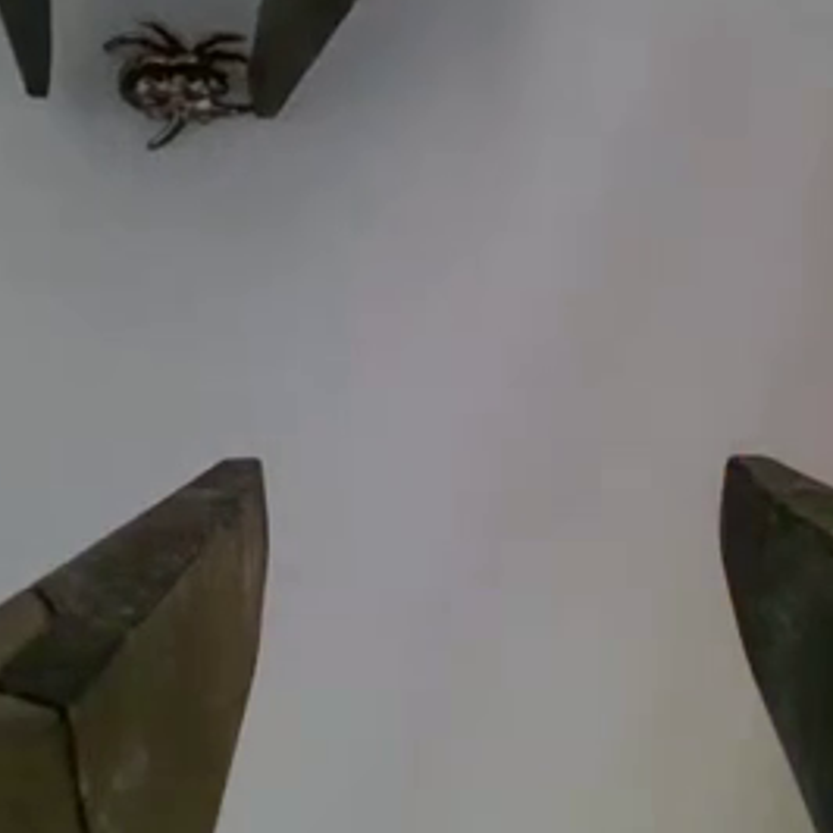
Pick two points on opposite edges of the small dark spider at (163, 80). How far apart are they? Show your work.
Physical size: about 2.8 cm
Edge pixels: (122, 97), (241, 50)
Size in the image = sqrt((241 - 122)^2 + (97 - 50)^2) = 128 px
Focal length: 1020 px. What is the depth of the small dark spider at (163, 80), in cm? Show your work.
Depth = focal length * physical size / size in the image = 1020 * 2.8 / 128 = 22.3 cm
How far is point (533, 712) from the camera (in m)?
0.219
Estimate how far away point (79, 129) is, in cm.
21.5
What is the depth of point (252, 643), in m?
0.097
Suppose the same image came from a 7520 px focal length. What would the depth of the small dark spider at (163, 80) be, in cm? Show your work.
Depth = focal length * physical size / size in the image = 7520 * 2.8 / 128 = 164.5 cm
